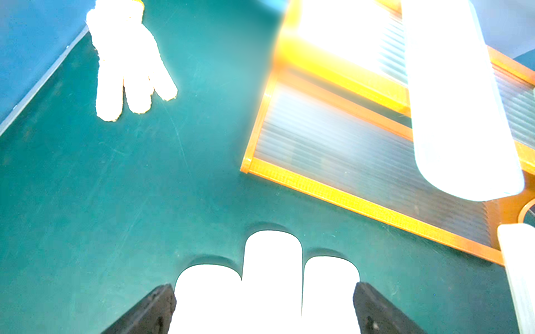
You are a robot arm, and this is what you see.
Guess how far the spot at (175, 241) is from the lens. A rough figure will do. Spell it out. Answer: twenty-three centimetres
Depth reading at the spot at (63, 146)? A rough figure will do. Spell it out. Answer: twenty-three centimetres
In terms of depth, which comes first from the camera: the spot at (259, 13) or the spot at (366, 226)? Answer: the spot at (366, 226)
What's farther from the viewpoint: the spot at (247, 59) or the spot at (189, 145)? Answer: the spot at (247, 59)
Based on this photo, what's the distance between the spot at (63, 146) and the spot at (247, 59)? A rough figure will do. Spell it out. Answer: twenty-nine centimetres
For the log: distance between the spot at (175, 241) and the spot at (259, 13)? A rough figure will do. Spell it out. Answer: forty-two centimetres
